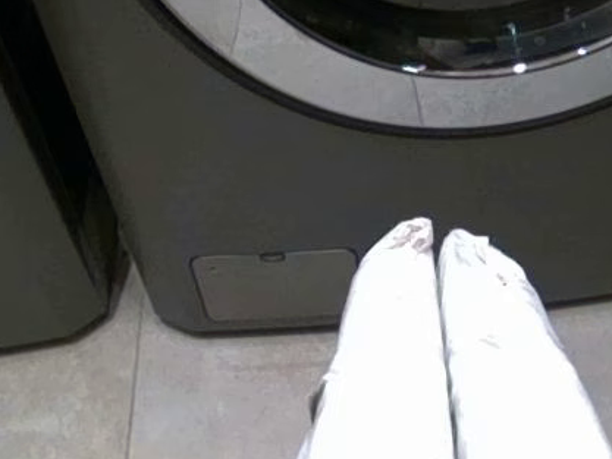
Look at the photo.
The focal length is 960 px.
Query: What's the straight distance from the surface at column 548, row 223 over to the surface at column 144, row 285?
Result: 42.3 cm.
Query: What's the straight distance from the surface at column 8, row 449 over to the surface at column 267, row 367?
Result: 28.7 cm.
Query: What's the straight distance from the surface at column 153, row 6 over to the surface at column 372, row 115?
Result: 19.2 cm.
